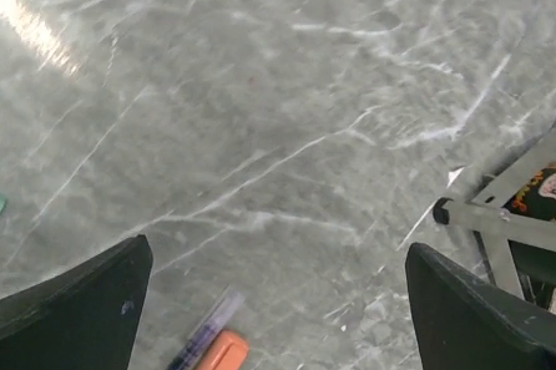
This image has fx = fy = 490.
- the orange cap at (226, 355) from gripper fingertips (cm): 19.2
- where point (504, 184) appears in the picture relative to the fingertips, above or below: above
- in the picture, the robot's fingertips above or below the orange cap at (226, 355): above
